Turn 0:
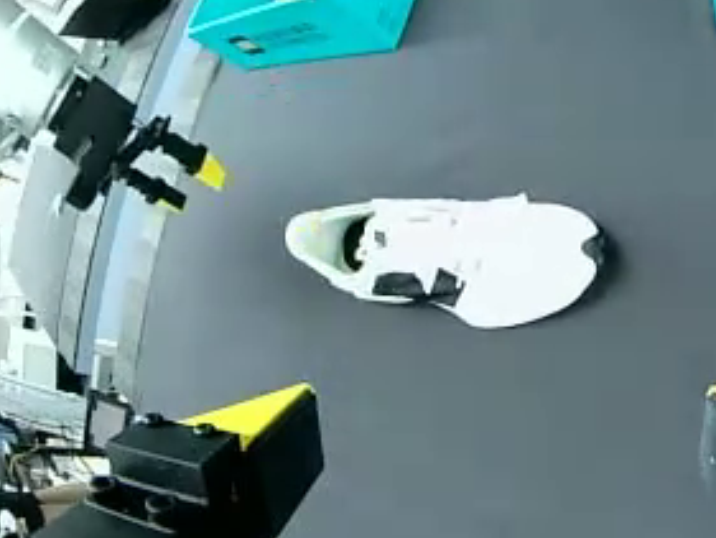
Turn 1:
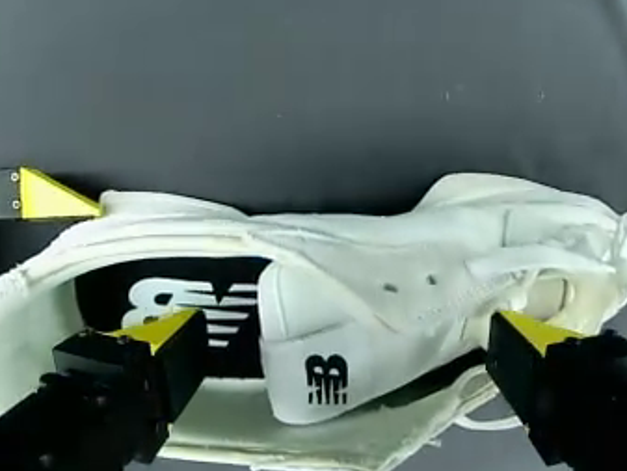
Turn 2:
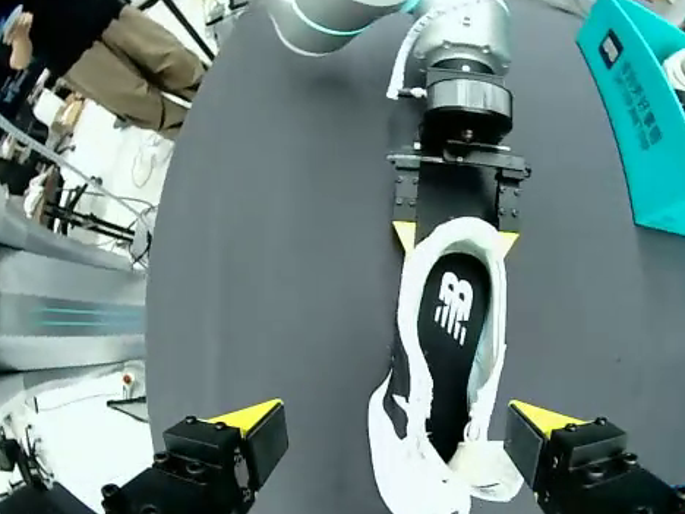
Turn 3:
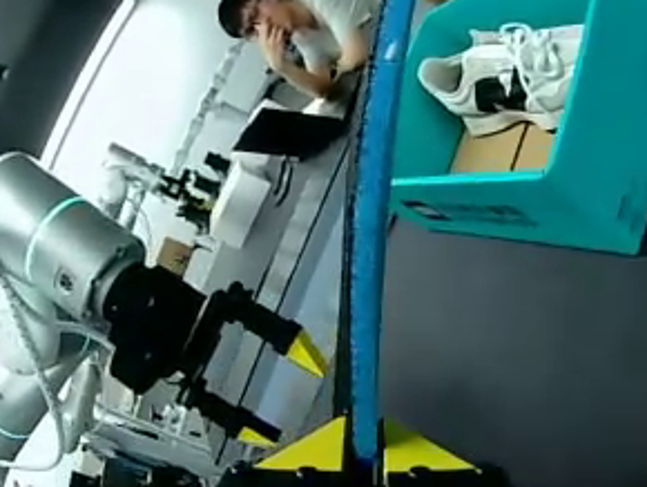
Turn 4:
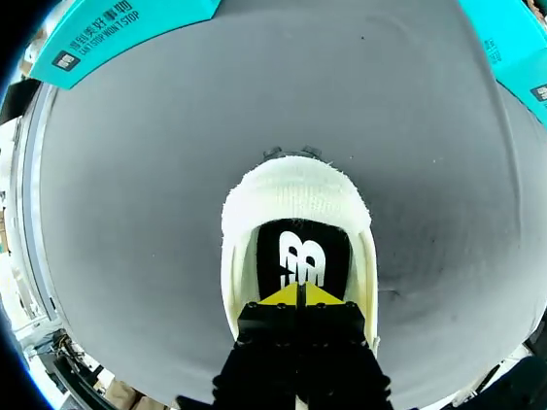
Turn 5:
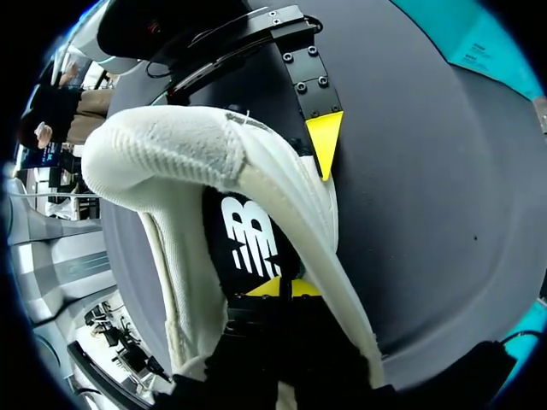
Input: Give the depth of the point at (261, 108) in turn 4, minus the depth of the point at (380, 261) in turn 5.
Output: 4.6 cm
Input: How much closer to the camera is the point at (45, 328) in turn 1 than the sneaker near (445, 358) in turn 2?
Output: 13.1 cm
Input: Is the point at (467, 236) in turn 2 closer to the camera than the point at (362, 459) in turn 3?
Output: no
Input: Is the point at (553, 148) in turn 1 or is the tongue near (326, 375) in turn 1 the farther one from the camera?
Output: the point at (553, 148) in turn 1
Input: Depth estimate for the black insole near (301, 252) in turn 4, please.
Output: about 11.5 cm
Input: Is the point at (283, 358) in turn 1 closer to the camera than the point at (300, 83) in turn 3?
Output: yes
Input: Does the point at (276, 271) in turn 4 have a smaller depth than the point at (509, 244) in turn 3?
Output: yes
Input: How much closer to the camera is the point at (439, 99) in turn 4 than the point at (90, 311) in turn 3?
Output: 23.1 cm
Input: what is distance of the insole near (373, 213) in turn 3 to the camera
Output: about 9.4 cm
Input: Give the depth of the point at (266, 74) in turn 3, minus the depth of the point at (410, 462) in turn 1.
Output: 425.9 cm
